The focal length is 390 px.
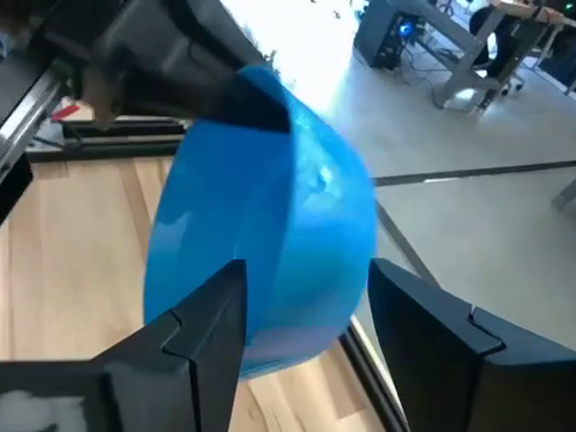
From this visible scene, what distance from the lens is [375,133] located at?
8.479ft

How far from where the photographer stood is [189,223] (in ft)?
0.639

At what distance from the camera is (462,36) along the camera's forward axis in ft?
9.921

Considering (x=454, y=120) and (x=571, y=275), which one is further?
(x=454, y=120)

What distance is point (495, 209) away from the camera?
236.8 centimetres

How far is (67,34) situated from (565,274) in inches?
101.96

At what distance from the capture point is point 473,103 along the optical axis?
333.6 centimetres

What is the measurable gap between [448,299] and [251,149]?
0.122 metres

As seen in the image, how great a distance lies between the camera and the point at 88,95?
0.132m

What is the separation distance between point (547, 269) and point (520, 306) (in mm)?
413

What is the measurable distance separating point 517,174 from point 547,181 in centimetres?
25.5

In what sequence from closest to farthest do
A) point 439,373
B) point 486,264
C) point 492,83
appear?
1. point 439,373
2. point 486,264
3. point 492,83

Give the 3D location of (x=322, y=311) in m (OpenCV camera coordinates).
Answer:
(0.010, 0.028, 0.114)

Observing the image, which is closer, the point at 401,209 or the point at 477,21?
the point at 401,209

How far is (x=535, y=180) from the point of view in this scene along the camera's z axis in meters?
2.764

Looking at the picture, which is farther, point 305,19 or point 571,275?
point 305,19

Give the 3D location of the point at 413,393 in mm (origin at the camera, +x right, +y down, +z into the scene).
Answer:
(26, 37, 82)

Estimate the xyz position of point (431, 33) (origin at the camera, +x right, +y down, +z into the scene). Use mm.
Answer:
(1284, -1641, 3499)

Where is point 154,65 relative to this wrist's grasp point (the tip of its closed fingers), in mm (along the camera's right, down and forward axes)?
(-53, -68, 18)

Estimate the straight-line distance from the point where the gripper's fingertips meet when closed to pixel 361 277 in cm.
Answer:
1.7

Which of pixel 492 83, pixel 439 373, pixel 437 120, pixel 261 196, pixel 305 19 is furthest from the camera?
pixel 305 19

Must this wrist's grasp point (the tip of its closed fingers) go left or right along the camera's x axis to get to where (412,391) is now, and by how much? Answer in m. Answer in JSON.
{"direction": "right", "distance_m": 0.018}

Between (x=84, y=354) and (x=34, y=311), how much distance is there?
0.075 meters

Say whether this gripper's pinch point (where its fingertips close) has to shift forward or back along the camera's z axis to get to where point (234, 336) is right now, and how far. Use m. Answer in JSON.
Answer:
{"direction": "back", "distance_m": 0.024}

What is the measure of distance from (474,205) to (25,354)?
2398mm

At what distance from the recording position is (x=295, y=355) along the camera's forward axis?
0.123m

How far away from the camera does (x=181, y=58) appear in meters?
0.134
